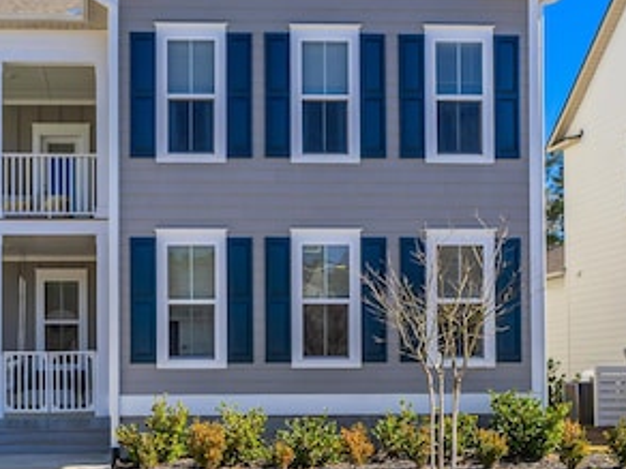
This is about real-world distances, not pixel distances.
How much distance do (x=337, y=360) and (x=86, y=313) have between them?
18.7ft

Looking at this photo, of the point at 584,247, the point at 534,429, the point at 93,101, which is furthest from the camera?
the point at 584,247

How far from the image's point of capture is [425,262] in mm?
18911

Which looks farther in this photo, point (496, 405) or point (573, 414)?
point (573, 414)

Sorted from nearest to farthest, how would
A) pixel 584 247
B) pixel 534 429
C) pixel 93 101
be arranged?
pixel 534 429, pixel 93 101, pixel 584 247

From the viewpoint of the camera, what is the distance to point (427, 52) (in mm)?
19334

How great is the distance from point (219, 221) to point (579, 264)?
12851 millimetres

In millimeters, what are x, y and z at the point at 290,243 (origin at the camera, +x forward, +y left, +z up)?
(19075, 314, -116)

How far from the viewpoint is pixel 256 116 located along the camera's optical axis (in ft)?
62.5

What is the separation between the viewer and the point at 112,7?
1871 centimetres

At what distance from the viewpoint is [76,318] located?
22990 mm

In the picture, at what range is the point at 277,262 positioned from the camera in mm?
19020

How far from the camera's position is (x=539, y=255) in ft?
63.7

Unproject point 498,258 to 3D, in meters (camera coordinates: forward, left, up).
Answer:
(19.23, -2.56, -0.32)

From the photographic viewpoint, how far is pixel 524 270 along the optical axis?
766 inches

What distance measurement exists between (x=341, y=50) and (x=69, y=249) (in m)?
5.76

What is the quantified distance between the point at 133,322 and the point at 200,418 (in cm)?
159

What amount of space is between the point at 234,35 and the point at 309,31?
3.47 feet

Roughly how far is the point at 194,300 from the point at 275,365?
142 centimetres

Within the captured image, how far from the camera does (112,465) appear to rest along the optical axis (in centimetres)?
1743

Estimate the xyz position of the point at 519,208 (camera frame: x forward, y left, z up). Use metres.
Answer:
(19.49, -2.90, 0.37)

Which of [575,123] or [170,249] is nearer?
[170,249]

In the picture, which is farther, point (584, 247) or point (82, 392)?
point (584, 247)
